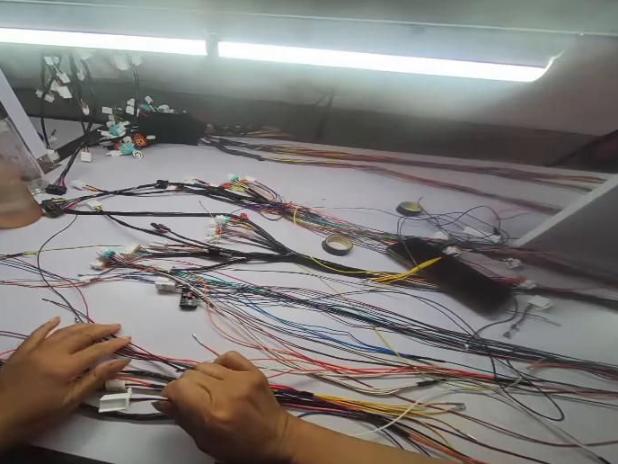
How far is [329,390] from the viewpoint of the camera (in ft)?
0.952

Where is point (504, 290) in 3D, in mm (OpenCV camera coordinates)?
(269, 116, 488)

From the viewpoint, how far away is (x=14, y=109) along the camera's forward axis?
1.442 feet

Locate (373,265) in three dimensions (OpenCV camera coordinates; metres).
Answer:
(0.092, 0.069, 0.471)

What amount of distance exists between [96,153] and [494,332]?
89.4cm

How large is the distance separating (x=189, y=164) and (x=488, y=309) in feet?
2.164

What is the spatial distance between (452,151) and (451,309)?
1552 mm

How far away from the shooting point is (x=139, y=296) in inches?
18.19

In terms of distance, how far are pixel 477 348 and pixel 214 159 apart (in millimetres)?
670

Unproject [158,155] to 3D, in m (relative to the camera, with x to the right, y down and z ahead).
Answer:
(-0.374, -0.257, 0.657)

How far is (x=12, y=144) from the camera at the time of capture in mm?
381

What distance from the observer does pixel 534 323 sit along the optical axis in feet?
1.507

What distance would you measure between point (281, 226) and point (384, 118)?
141.2cm

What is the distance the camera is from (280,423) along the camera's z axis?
218 millimetres

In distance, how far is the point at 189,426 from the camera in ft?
0.604

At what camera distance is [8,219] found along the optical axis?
1.166 ft

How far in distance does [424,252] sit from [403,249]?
31 mm

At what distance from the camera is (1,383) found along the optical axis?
0.526ft
